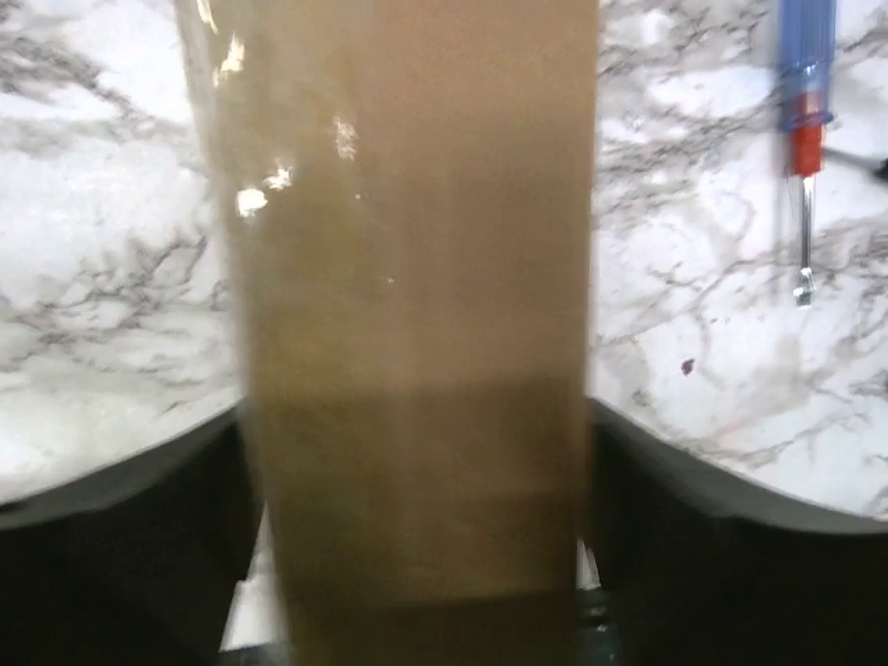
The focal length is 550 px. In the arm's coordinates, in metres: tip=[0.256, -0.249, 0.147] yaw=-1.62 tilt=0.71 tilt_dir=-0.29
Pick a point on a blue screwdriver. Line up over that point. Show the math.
Blue screwdriver: pixel (809, 77)
Spot straight below the gripper: (424, 408)
Error right in the image ~ 0.219 m
Error up in the image ~ 0.126 m
Image right, in the arm's axes = (cos(yaw), sin(yaw)) = (cos(-1.62), sin(-1.62)) = (-0.049, -0.999)
Image up, in the arm's axes = (-sin(yaw), cos(yaw)) = (0.999, -0.049)
Move = error right * image right + error up * image up = 0.219 * (-0.049, -0.999) + 0.126 * (0.999, -0.049) = (0.115, -0.225) m
Target = tip + move = (0.256, -0.249) + (0.115, -0.225) = (0.371, -0.474) m
Length of the move = sqrt(0.115**2 + (-0.225)**2) = 0.253 m
Lined up before the move (within 0.02 m)? 0.253 >= 0.02, so no
